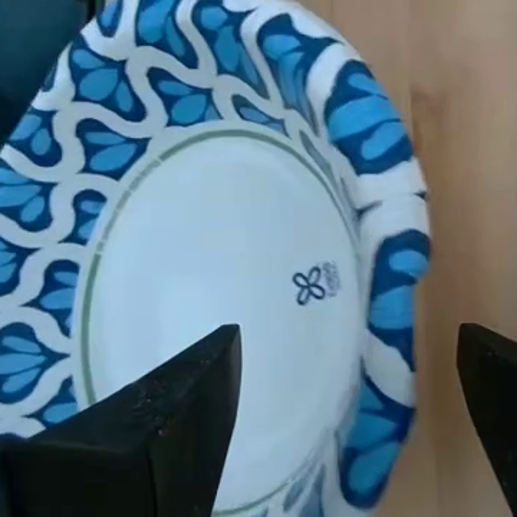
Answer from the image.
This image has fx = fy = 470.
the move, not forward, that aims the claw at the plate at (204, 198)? Shift it 4.6 cm to the left and 2.0 cm up.
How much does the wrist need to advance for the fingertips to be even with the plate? About 5.8 cm.
